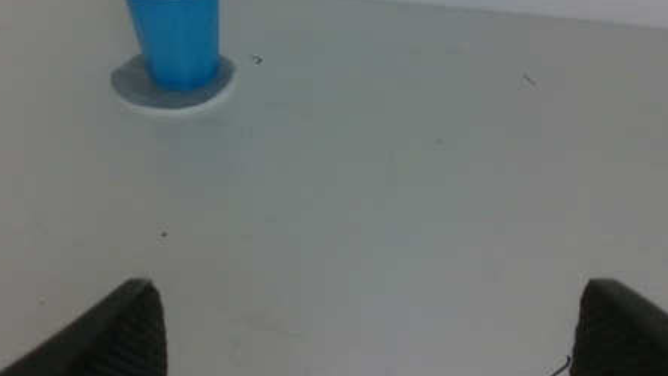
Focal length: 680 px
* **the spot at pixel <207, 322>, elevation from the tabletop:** 0.0 inches.
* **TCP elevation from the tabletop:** 6.3 inches.
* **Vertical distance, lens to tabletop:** 10.0 inches.
